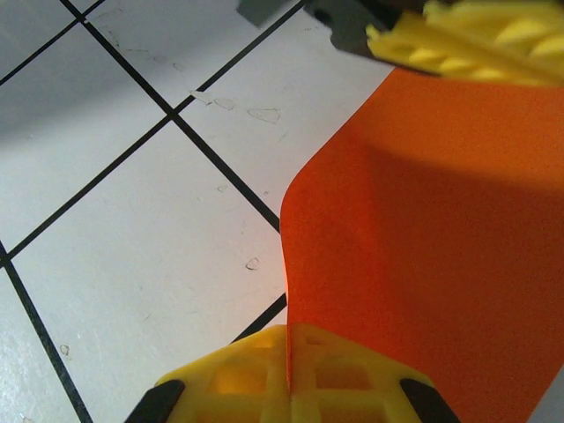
1. i need the depth for the sheet near (441, 220)
I need it in m.
0.121
2. Is the separation between point (463, 260) and the camera under 0.2 m? Yes or no?
Yes
3. What's the range from the camera to point (155, 81)? I need it in m.
0.172
4. At what distance from the camera does point (131, 192) appear? I need it in m.
0.154
5. Is point (481, 312) less than 0.2 m out from the lens? Yes or no?
Yes
